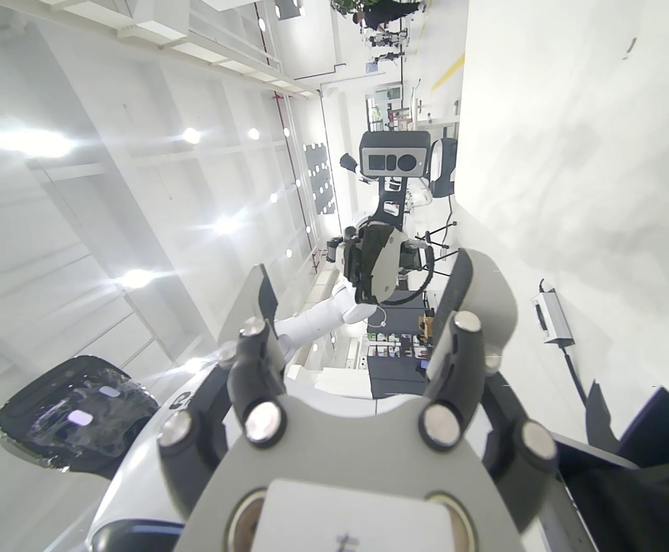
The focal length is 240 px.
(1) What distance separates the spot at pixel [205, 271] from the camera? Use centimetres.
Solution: Approximately 419.2 cm.
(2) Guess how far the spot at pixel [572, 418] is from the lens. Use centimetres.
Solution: 117.9 cm or so.
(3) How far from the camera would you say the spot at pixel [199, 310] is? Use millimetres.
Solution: Somewhere near 3979 mm.
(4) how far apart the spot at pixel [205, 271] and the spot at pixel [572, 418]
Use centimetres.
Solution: Estimated: 487.8 cm.
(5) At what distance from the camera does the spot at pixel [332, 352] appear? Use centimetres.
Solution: That's 682.8 cm.
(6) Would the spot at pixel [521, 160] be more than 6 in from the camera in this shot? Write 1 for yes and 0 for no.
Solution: 1
